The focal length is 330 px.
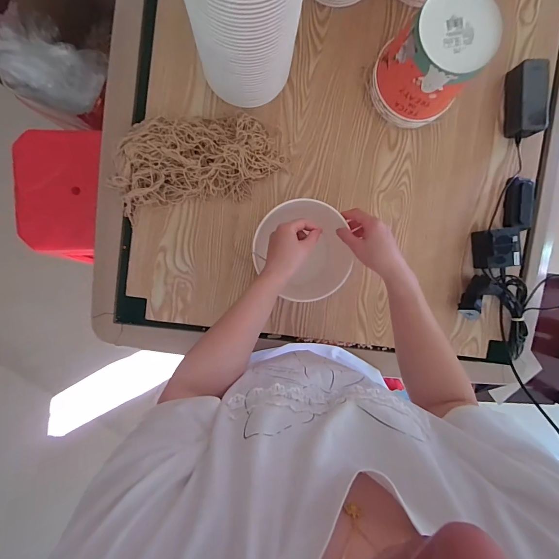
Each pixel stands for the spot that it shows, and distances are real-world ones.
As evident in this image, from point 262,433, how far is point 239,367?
16.0cm

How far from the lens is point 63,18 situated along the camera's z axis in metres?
0.91

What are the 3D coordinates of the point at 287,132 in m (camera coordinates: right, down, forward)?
(0.017, -0.287, 0.636)

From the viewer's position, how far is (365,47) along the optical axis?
0.64 m

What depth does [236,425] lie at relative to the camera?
0.31 metres

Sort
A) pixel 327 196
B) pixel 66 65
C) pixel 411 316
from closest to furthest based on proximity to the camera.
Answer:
1. pixel 411 316
2. pixel 327 196
3. pixel 66 65

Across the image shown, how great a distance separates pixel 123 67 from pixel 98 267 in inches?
14.92

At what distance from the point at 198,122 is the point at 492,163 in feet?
1.96

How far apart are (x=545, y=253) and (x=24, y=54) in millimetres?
1264

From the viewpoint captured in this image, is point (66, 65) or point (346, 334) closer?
point (346, 334)

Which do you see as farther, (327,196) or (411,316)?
(327,196)

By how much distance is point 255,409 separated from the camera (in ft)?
1.06

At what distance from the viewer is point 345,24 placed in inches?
24.85

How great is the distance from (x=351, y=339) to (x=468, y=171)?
42.3cm

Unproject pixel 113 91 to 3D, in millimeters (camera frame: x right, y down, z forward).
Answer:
(-310, -350, 609)

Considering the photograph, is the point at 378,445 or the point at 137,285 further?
the point at 137,285

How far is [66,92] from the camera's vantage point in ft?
2.67

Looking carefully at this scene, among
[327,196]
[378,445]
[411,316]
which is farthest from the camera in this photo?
[327,196]

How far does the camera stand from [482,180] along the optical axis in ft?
2.22

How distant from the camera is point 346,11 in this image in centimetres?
62.6

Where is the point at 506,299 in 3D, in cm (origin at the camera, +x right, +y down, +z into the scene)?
(47.8, 4.1, 68.6)

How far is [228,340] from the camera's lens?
441 mm

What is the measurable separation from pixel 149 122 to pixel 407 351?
57.6 cm
